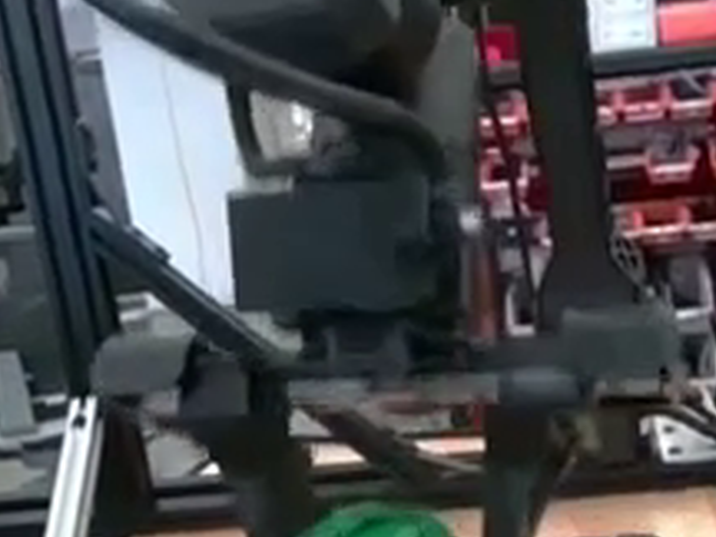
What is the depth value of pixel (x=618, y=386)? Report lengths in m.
0.300 m
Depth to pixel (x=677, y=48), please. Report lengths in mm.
2053 mm
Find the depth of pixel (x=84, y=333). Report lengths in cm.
77.3 cm
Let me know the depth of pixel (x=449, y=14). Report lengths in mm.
363 mm
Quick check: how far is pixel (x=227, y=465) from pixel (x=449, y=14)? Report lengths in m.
0.162 m
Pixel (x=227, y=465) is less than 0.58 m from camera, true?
yes
